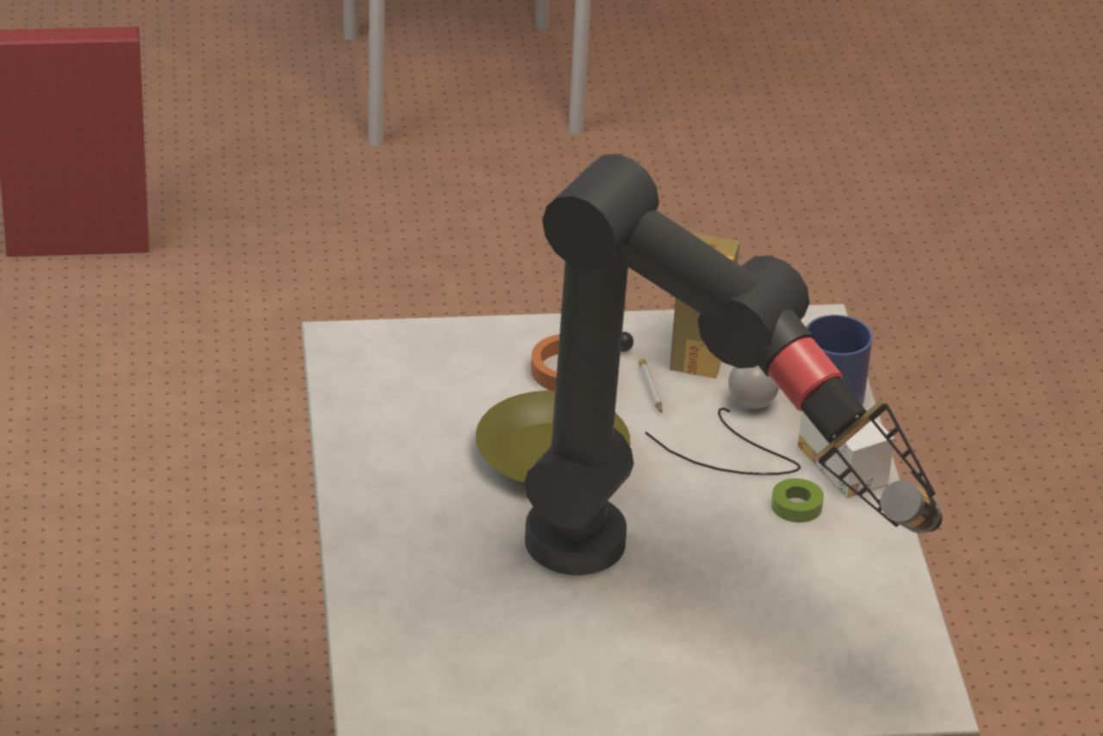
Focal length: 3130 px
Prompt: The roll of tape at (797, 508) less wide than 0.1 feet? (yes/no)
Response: no

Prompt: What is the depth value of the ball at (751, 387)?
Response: ~13.2 feet

